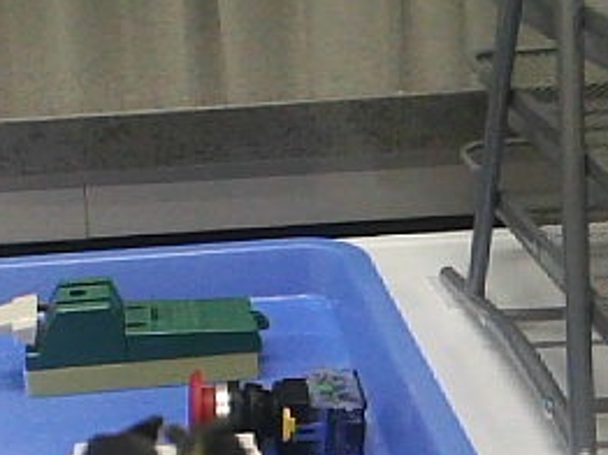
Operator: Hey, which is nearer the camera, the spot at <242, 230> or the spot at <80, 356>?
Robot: The spot at <80, 356>
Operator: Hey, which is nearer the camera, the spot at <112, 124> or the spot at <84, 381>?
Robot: The spot at <84, 381>
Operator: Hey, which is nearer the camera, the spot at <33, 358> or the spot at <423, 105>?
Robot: The spot at <33, 358>
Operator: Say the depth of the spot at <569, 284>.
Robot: Roughly 48.3 centimetres
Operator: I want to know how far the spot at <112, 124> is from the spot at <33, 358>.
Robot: Roughly 21.5 centimetres
